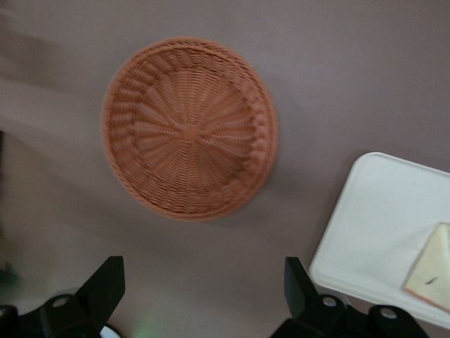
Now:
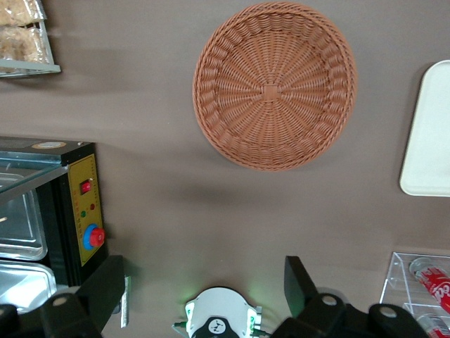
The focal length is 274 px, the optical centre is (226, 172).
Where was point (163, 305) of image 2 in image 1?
hidden
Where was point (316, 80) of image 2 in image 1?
[240, 134]
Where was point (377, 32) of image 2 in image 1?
[316, 102]
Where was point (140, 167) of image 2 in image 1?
[44, 171]
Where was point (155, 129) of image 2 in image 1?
[67, 135]
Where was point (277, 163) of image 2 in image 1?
[177, 210]
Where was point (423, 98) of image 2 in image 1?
[351, 185]
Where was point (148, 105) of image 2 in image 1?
[66, 109]
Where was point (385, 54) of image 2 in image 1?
[320, 127]
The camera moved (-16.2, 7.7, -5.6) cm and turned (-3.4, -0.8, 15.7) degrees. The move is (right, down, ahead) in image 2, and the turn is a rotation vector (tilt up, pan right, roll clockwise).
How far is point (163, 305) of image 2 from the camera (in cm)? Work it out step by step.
In image 1: hidden, so can't triangulate
Depth by eye: about 74.8 cm
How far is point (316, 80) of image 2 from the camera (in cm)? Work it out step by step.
In image 1: (240, 134)
Lens distortion: small
Without the rotation = (240, 134) rotated by (3.4, 0.8, -15.7) degrees = (231, 115)
Disparity in x = 231 - 316 = -85 px
Pixels from centre = 231 - 226 = 5 px
Depth = (focal length * move right - pixels from centre * move ahead) / disparity = (274 * (-16.2) - 5 * (-5.6)) / (-85) = (-4438.8 - (-28)) / (-85) = -4410.8 / (-85) = 51.9 cm
